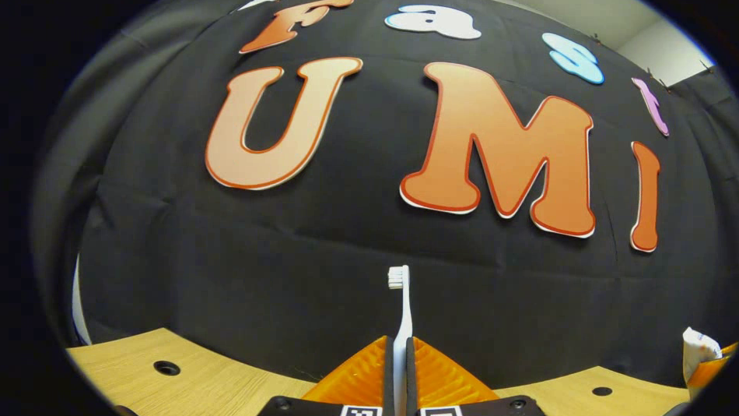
Q: Point (x=331, y=269) is how far from the camera? Give it in centimeters. A rough figure will do.
A: Point (x=331, y=269) sits 37 cm from the camera.
Q: Of the two, point (x=453, y=238) and point (x=198, y=147), which is closest to the camera?
A: In the depth comparison of point (x=453, y=238) and point (x=198, y=147), the closer one is point (x=453, y=238).
Q: What's the z-distance of point (x=490, y=259) from the camera? Give it in centimeters. A rough figure will do.
A: Point (x=490, y=259) sits 35 cm from the camera.
Q: So how far away from us is point (x=388, y=168) in this picture? Give it in centimeters. A rough figure will do.
A: Point (x=388, y=168) lies at roughly 38 cm from the camera.
Q: Quick sanity check: point (x=274, y=74) more than 20 cm out from the camera? Reply YES or NO.
A: YES
Q: What distance is there between point (x=237, y=104) and point (x=198, y=147)? Give it in centimeters. A rough figure will do.
A: The segment joining point (x=237, y=104) and point (x=198, y=147) has a length of 13 cm.
Q: Please tell me the depth of point (x=237, y=104) as seen from the camera. Give it in centimeters. A rough figure will do.
A: The distance between the camera and point (x=237, y=104) comes out to 43 cm.
